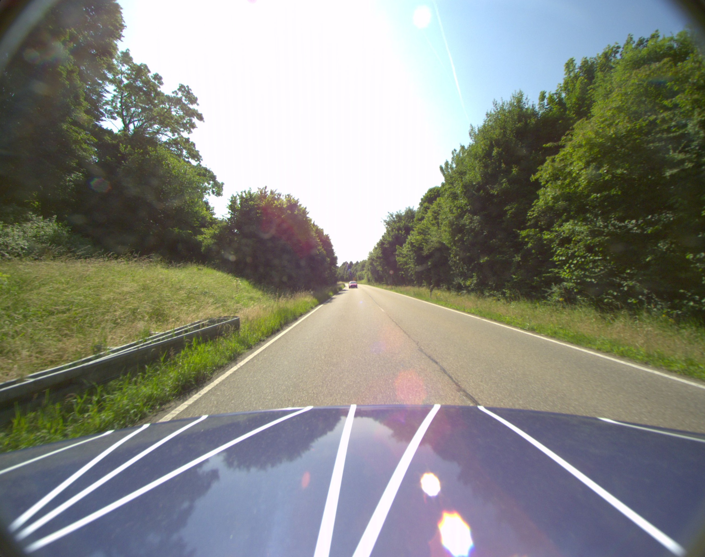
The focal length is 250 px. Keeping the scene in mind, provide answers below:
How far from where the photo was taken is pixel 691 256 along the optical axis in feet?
17.5

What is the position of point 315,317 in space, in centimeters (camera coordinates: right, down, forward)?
(-180, 167, 1152)

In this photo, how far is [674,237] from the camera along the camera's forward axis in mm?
5384

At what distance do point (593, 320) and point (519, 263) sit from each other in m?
4.19

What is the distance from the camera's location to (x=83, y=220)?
20.1 m

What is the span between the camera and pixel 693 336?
15.9ft

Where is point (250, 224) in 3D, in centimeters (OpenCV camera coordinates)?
(-941, -518, 2250)

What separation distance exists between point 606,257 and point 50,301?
46.0 feet

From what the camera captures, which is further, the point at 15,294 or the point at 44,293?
the point at 15,294

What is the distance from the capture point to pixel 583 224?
8.10 meters

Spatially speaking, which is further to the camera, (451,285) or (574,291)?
(451,285)

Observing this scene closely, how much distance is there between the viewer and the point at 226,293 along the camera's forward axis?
482 inches

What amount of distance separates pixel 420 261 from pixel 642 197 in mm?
18691

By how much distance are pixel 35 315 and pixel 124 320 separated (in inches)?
56.0

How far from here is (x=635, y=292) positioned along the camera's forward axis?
6562 millimetres

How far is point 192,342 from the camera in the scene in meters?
4.62

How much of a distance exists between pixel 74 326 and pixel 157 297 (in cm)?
293

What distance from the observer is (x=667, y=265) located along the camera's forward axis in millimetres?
5635

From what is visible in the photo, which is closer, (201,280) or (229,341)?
(229,341)

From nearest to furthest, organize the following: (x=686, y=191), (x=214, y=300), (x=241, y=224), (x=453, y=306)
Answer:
(x=686, y=191), (x=214, y=300), (x=453, y=306), (x=241, y=224)

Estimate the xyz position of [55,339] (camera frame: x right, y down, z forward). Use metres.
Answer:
(-6.08, 1.18, 5.05)

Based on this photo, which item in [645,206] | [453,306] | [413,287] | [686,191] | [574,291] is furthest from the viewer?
[413,287]

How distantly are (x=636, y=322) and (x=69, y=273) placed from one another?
15972 mm
